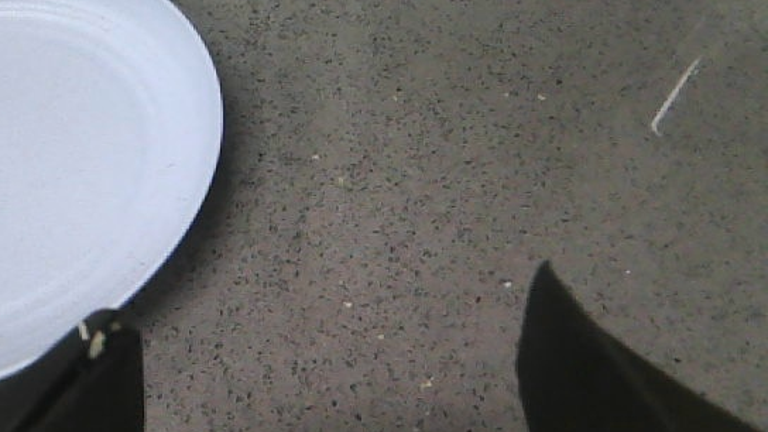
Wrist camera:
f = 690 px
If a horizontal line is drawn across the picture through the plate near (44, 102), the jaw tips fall below it.
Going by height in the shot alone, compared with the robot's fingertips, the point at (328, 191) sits higher.
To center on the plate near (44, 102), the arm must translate left.
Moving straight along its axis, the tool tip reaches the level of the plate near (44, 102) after 9.0 in.
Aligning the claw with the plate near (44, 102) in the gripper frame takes 5.3 in to the left and 0.8 in down.
